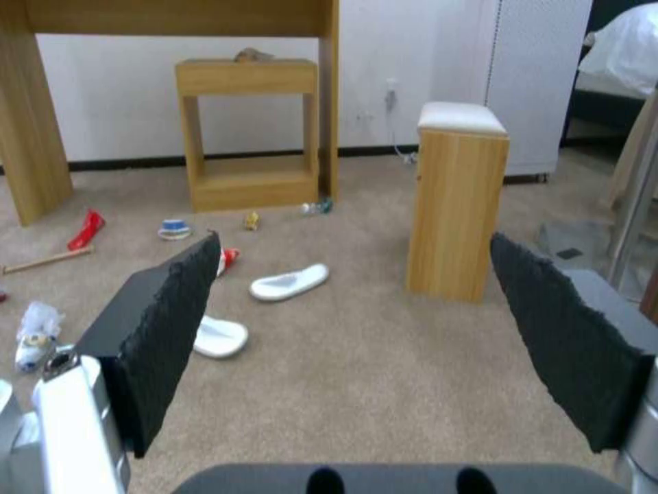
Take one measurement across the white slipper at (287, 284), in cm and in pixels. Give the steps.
Physical span ≈ 25.0 cm
Edge pixels: (251, 294), (327, 274)
Span in the image = √((327 − 251)² + (294 − 274)²) = 79 px
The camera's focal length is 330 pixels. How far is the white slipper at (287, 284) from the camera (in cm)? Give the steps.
Depth = focal length × physical span / span in the image = 330 × 25.0 / 79 = 104.4 cm
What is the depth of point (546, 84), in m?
1.644
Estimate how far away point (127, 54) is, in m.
1.806
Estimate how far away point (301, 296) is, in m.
1.032
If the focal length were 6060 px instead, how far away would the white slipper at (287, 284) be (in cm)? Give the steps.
Depth = focal length × physical span / span in the image = 6060 × 25.0 / 79 = 1917.7 cm
